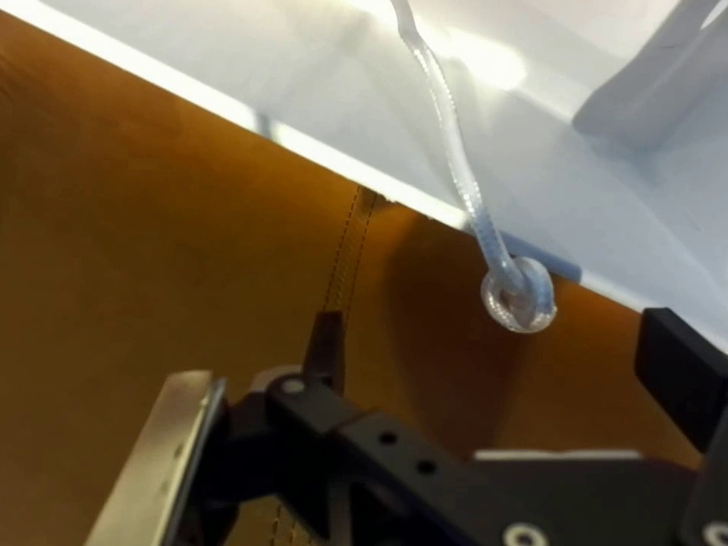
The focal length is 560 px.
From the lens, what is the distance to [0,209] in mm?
199

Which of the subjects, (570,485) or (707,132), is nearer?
(570,485)

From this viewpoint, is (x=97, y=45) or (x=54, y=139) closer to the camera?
(x=97, y=45)

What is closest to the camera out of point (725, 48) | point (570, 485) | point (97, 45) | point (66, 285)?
point (570, 485)

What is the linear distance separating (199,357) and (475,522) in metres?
0.143

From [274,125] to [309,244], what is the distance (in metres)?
0.100

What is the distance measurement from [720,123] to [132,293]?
271mm

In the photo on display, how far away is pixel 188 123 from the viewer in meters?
0.263

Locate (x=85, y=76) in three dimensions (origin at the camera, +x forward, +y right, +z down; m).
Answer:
(0.253, -0.123, -0.087)

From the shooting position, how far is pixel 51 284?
7.48 inches

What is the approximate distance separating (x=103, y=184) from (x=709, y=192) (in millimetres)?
262

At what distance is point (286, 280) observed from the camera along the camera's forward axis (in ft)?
0.762

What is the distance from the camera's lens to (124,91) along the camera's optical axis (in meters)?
0.257

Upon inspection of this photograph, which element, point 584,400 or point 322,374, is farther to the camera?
point 584,400

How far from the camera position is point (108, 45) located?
0.472 feet

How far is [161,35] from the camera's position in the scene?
0.156m

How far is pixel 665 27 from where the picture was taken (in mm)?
261

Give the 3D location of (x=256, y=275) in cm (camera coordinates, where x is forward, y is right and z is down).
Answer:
(22.8, -4.3, 0.1)

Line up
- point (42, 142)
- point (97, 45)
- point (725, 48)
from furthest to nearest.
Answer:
point (725, 48), point (42, 142), point (97, 45)

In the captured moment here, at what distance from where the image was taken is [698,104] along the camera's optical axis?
274mm

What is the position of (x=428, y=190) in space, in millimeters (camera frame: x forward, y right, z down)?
(166, 20, -25)

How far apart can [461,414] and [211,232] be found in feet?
0.413

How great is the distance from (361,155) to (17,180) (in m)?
0.133
